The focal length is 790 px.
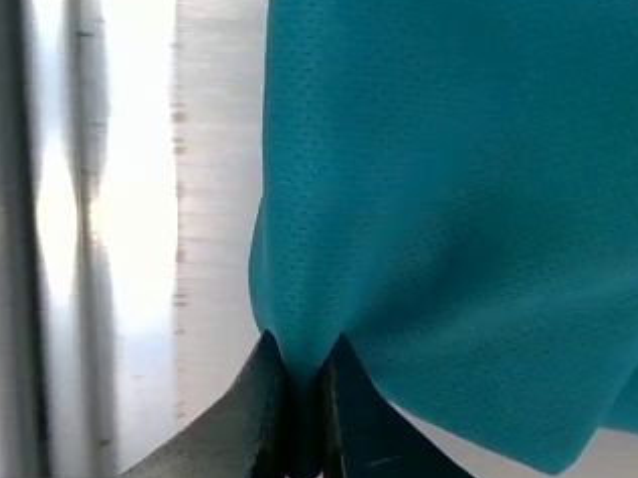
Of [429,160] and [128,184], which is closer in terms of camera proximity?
[429,160]

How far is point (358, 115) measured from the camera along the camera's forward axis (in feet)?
0.462

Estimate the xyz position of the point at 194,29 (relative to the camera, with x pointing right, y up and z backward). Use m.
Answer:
(-0.026, 0.044, -0.167)

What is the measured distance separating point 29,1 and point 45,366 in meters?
0.086

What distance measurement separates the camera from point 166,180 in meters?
0.178

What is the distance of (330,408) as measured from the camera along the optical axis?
0.107 metres

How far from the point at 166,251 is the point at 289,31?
0.216ft

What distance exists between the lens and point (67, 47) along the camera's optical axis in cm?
17.1

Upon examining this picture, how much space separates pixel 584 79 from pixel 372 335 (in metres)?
0.063

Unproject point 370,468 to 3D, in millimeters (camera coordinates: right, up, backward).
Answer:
(5, -24, -85)

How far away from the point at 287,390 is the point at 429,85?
0.211 ft

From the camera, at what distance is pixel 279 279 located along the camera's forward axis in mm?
139

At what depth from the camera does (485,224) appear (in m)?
0.157

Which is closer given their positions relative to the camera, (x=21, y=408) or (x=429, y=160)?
(x=429, y=160)

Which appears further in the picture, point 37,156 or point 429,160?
point 37,156

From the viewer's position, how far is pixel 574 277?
0.158 meters

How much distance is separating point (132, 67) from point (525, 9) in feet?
0.269

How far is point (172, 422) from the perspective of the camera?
0.644ft

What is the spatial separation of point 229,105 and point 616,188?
81mm

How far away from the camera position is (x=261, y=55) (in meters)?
0.168

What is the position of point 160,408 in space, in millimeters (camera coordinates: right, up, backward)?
(-39, -41, -195)
